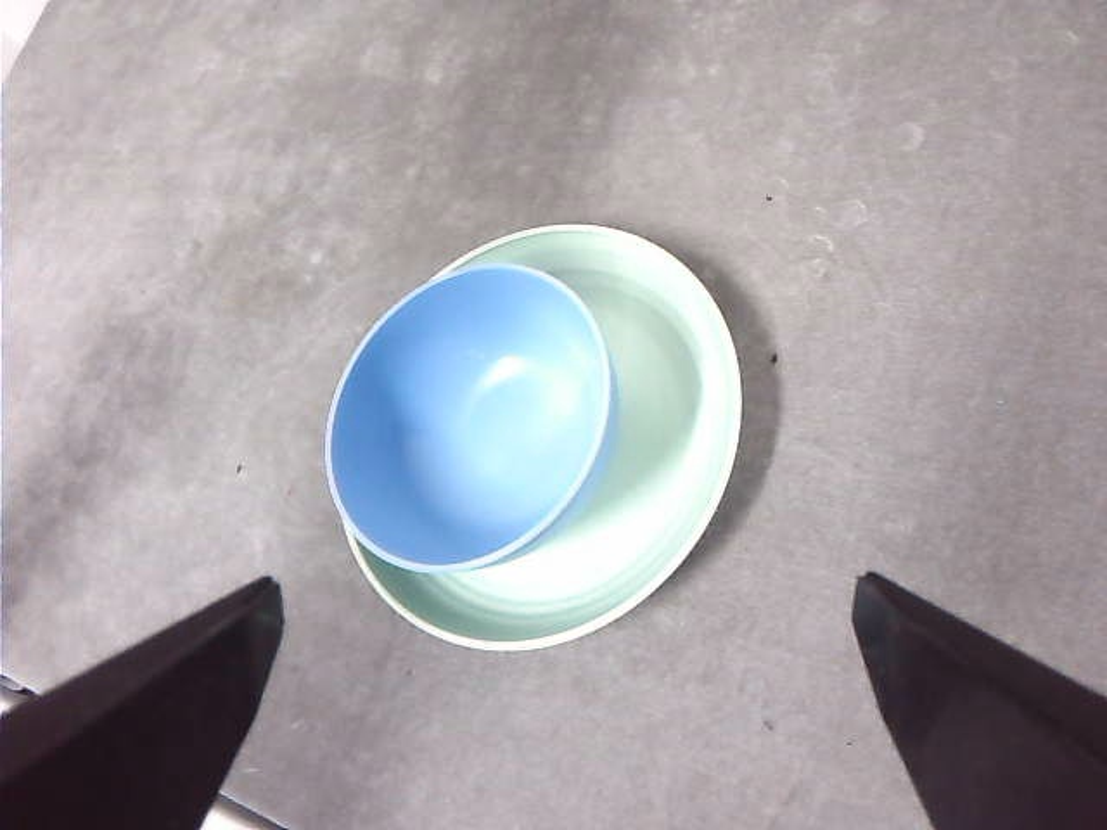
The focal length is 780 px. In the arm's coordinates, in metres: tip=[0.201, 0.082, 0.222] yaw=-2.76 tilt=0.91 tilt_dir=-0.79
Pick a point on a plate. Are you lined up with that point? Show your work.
Plate: pixel (666, 417)
Going straight down, the gripper lands at: (811, 710)
Offset right in the picture ~ -0.046 m
Offset up in the picture ~ 0.124 m
Picture right, in the arm's axes = (cos(yaw), sin(yaw)) = (cos(-2.76), sin(-2.76)) = (-0.928, -0.372)
Picture up, in the arm's axes = (-sin(yaw), cos(yaw)) = (0.372, -0.928)
Move = offset right * picture right + offset up * picture up = -0.046 * (-0.928, -0.372) + 0.124 * (0.372, -0.928) = (0.089, -0.098) m
Target = tip + move = (0.201, 0.082) + (0.089, -0.098) = (0.290, -0.016) m
Distance to move = sqrt(0.089**2 + (-0.098)**2) = 0.132 m
Lined up (within 0.02 m)? 0.132 >= 0.02, so no
